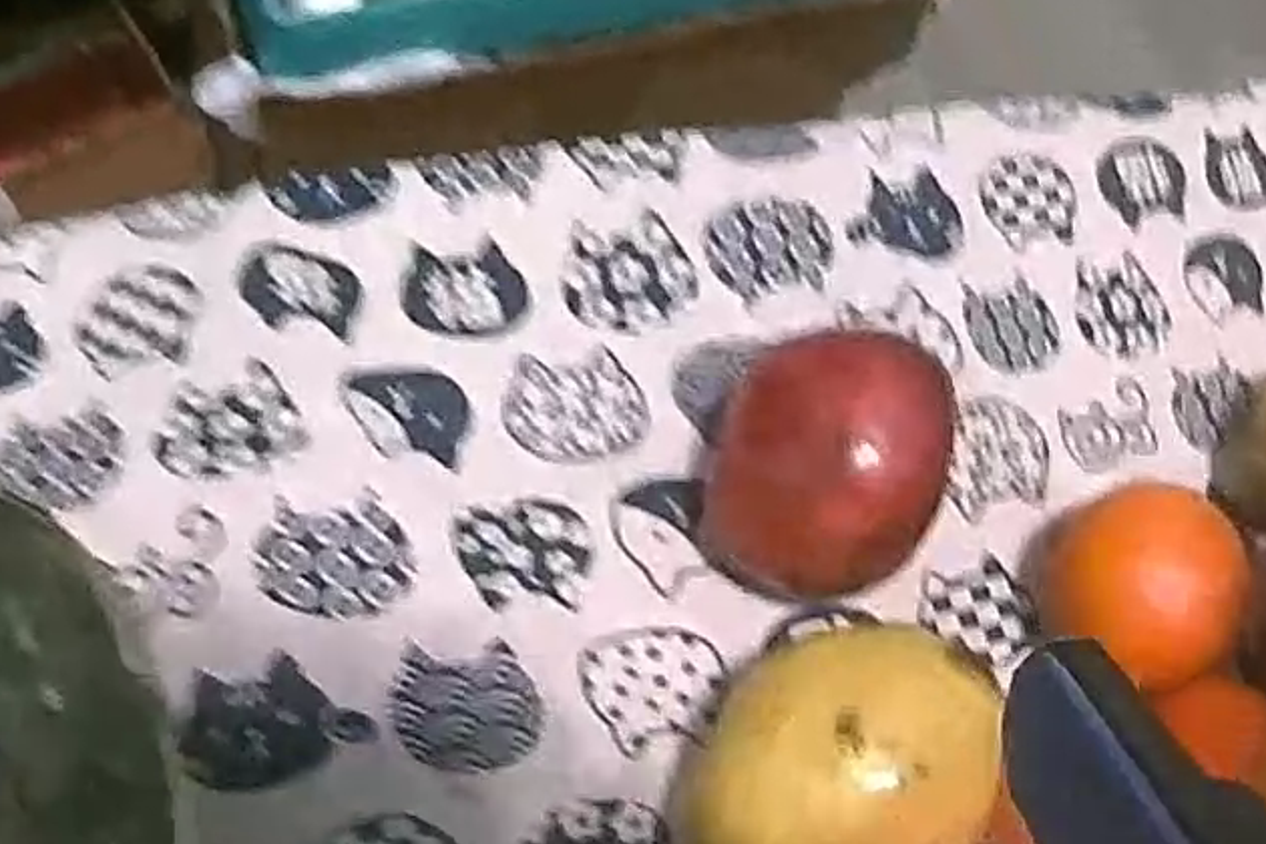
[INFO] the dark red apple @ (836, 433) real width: 60 mm
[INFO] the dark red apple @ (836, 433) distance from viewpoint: 291 mm
